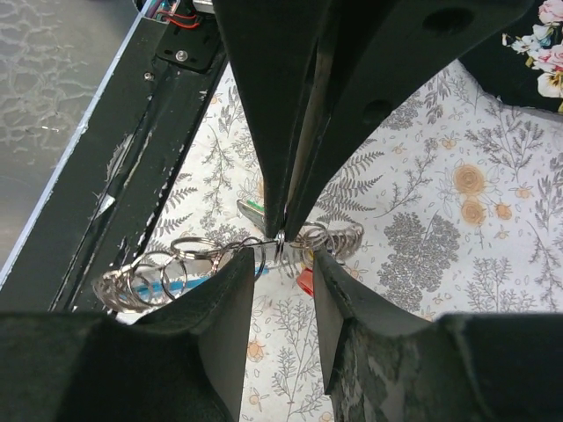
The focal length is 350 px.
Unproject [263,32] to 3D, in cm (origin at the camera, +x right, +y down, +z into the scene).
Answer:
(-0.4, -3.6, 6.7)

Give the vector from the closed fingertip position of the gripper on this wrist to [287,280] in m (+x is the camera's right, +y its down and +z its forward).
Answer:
(0.004, 0.054, 0.234)

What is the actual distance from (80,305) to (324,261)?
345 mm

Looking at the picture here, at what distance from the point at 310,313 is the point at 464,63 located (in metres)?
0.38

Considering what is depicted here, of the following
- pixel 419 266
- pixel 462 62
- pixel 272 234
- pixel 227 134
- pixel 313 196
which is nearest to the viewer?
pixel 313 196

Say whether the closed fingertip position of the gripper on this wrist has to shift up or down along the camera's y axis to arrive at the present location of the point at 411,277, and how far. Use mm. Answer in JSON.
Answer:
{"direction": "down", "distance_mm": 52}

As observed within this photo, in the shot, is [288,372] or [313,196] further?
[288,372]

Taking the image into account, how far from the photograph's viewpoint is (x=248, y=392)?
35.6 cm

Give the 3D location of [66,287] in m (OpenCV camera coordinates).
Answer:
(-0.236, 0.078, 0.369)

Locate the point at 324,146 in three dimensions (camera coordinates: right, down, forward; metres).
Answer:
(0.012, -0.020, 0.103)

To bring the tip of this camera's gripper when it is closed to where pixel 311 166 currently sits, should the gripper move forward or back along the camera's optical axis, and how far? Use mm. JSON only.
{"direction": "back", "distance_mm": 38}

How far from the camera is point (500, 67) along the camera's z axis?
43.0 centimetres

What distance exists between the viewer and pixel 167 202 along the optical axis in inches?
15.66

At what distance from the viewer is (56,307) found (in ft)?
1.20

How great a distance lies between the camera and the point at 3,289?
14.31 inches

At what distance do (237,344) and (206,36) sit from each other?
443mm

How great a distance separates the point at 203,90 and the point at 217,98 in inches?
0.80

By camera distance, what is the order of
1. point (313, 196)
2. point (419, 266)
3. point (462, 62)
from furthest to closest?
point (462, 62) → point (419, 266) → point (313, 196)

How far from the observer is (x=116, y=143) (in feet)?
1.33

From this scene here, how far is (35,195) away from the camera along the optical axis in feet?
1.28

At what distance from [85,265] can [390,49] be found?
0.40m

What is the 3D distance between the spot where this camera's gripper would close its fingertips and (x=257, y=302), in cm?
24.2

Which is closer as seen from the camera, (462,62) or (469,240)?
(469,240)

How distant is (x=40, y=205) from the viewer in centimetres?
38.7

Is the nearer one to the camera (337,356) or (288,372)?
(337,356)

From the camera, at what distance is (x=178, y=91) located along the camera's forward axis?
43.0cm

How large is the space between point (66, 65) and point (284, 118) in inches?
18.22
